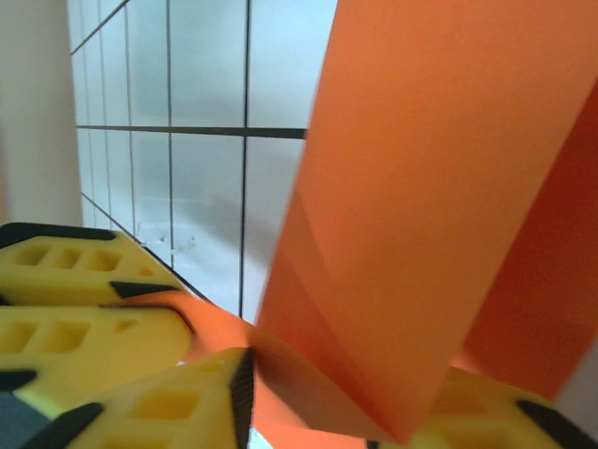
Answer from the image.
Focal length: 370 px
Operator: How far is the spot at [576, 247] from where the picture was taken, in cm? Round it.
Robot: 7 cm.
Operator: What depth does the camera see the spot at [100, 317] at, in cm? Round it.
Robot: 10 cm.
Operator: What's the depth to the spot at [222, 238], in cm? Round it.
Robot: 20 cm.
